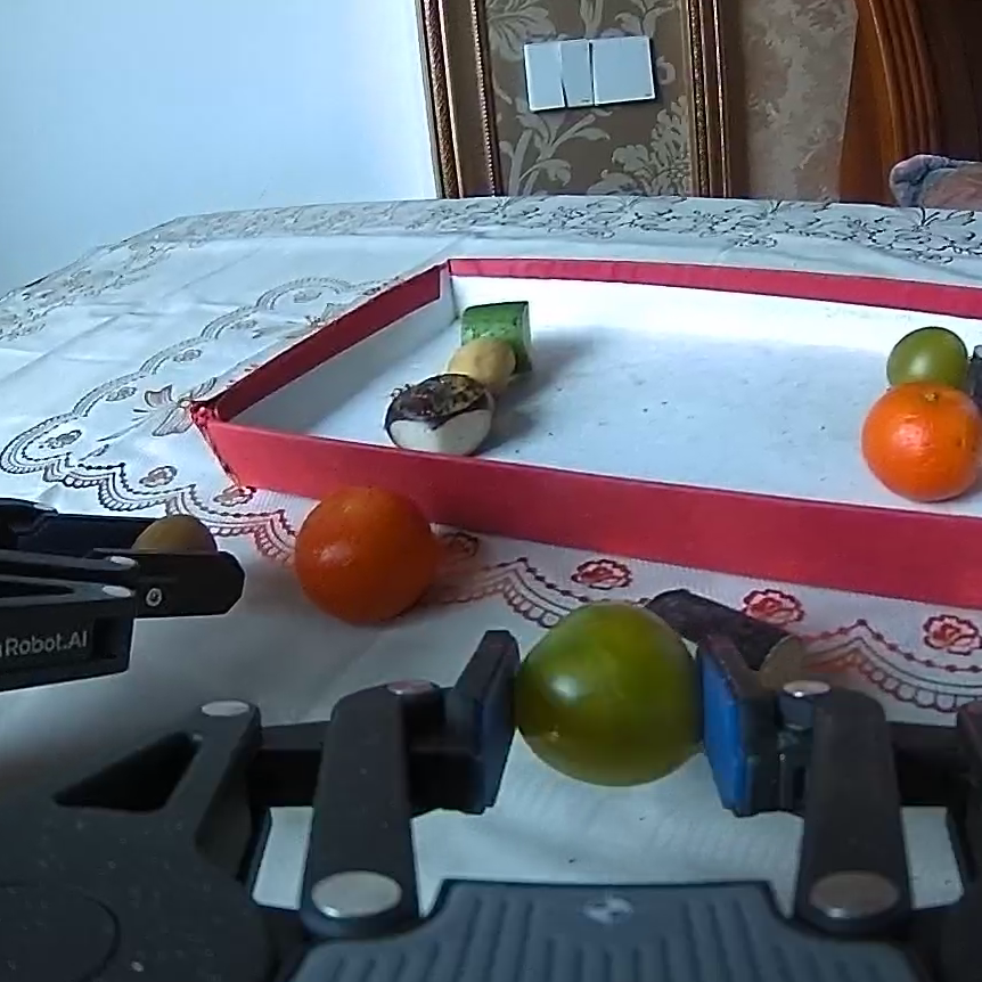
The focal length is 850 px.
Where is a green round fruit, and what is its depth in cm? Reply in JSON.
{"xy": [610, 693], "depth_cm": 12.2}
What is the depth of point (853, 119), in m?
1.21
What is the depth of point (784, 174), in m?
1.25
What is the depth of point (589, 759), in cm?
12.3
